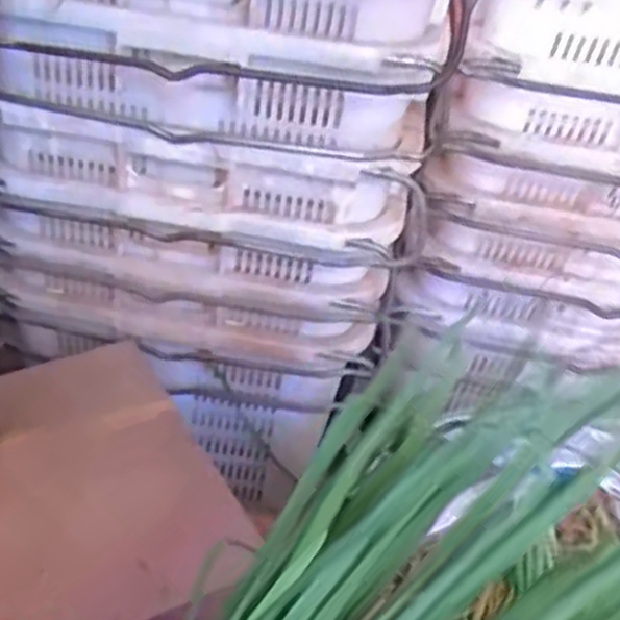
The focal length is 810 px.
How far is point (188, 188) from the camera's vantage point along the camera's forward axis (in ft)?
2.678

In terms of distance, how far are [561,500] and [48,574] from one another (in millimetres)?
505

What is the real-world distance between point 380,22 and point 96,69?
0.260 meters

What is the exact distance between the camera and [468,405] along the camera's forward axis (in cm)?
104.9

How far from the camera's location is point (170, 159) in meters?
0.794

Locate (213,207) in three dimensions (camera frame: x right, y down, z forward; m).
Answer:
(-0.100, -0.103, 0.824)

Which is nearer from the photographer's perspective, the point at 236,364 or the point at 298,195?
the point at 298,195

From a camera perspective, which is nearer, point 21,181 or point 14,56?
point 14,56

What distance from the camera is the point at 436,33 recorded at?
30.79 inches

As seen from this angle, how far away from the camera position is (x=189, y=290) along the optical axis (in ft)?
2.878

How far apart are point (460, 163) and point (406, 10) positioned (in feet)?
0.706

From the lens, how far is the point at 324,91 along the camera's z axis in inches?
29.70

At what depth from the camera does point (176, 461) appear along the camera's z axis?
74.5 centimetres

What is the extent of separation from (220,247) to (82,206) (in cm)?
14.7

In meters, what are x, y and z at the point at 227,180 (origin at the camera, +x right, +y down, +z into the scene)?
(-0.083, -0.126, 0.802)

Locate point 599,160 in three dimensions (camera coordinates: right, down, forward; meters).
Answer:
(0.293, -0.151, 0.877)

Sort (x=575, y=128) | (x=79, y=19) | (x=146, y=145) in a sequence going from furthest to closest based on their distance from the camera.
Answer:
(x=575, y=128)
(x=146, y=145)
(x=79, y=19)

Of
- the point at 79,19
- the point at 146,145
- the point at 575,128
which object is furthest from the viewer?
the point at 575,128

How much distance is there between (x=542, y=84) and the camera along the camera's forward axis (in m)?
0.840

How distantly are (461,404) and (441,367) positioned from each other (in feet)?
0.185

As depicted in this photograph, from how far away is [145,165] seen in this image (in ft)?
2.660

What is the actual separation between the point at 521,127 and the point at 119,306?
464 millimetres

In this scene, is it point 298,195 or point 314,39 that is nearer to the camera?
point 314,39
